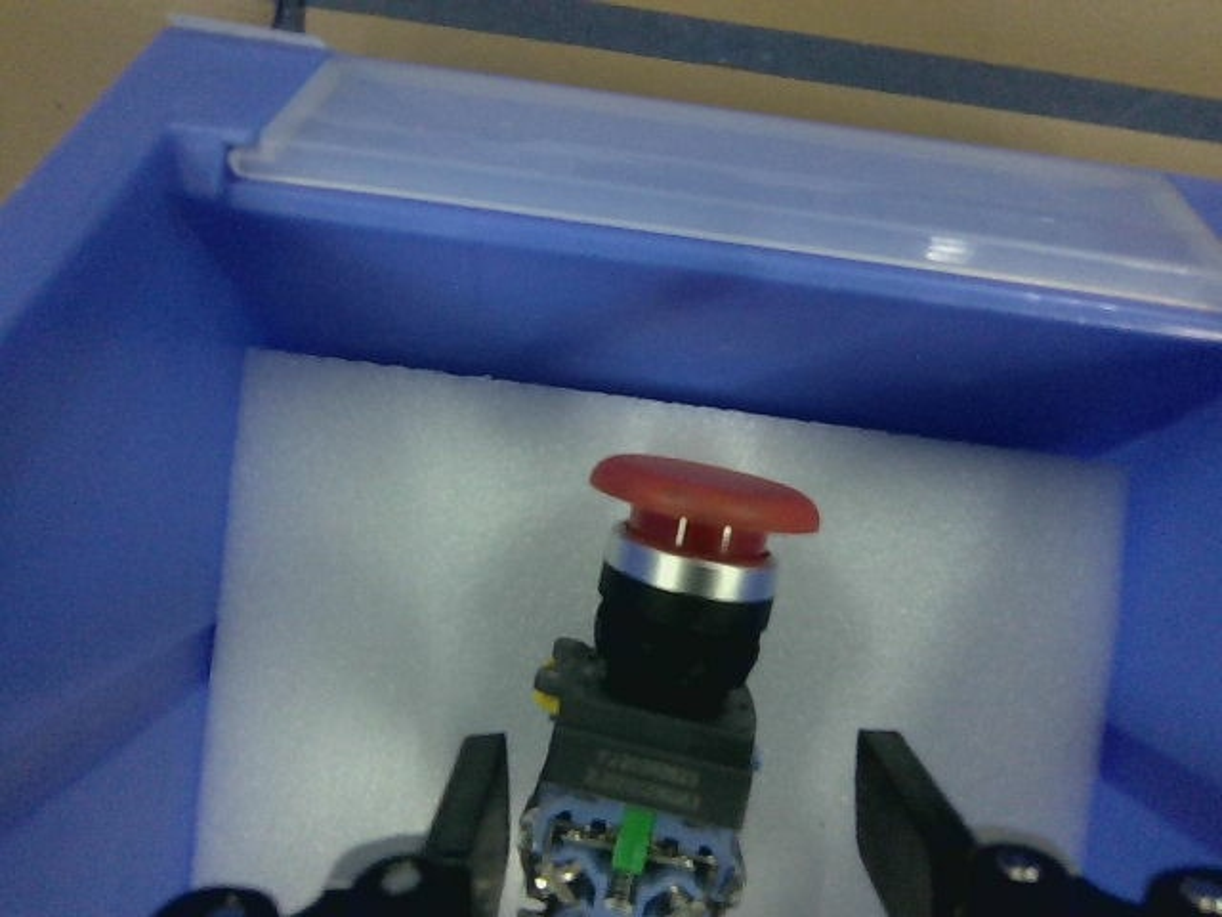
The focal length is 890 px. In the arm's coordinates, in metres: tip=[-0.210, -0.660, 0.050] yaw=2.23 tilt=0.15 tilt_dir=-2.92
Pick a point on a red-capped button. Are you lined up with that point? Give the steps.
Red-capped button: pixel (694, 507)
Where the gripper would land: (680, 778)
Error right in the picture ≈ 0.000 m
Error up in the picture ≈ 0.049 m
Picture right, in the arm's axes = (cos(yaw), sin(yaw)) = (cos(2.23), sin(2.23)) = (-0.612, 0.790)
Picture up, in the arm's axes = (-sin(yaw), cos(yaw)) = (-0.790, -0.612)
Move = error right × picture right + error up × picture up = 0.000 × (-0.612, 0.790) + 0.049 × (-0.790, -0.612) = (-0.039, -0.030) m
Target = tip + move = (-0.210, -0.660) + (-0.039, -0.030) = (-0.249, -0.690) m
Distance to move = √((-0.039)² + (-0.030)²) = 0.049 m
Lined up (within 0.02 m)? 0.049 ≥ 0.02, so no
